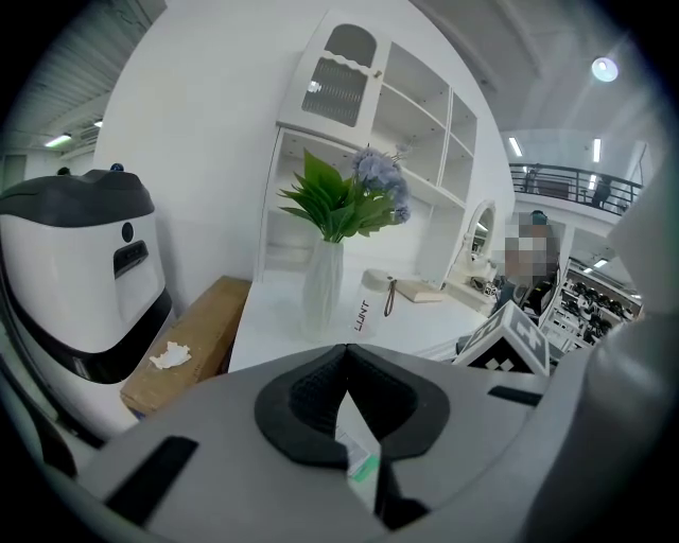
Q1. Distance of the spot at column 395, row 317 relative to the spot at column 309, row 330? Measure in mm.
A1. around 295 millimetres

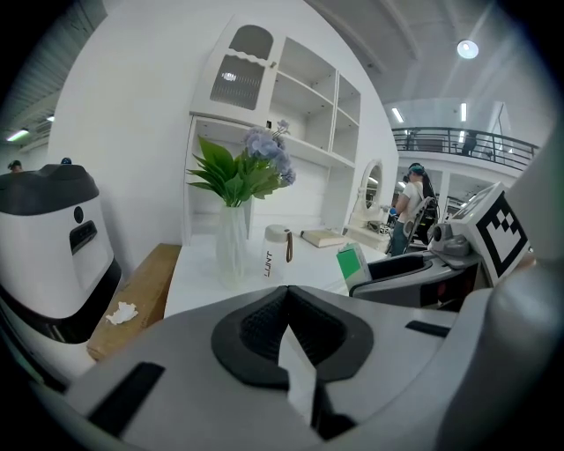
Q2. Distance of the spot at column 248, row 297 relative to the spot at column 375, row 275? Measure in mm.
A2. around 182 millimetres

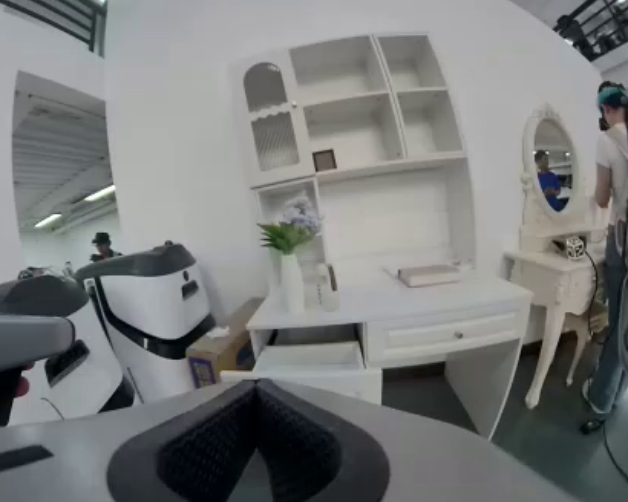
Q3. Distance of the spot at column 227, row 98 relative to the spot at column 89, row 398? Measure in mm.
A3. around 1535 millimetres

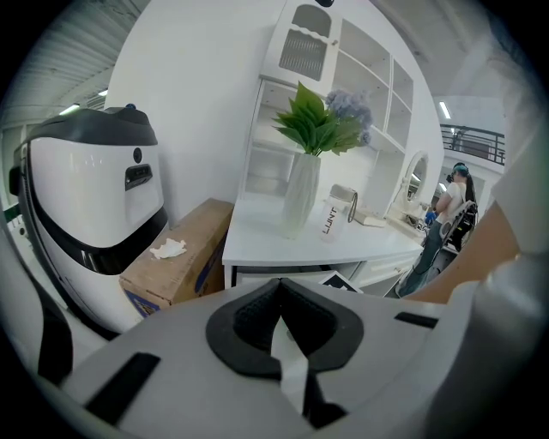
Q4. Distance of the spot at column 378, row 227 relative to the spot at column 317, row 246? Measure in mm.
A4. around 546 millimetres

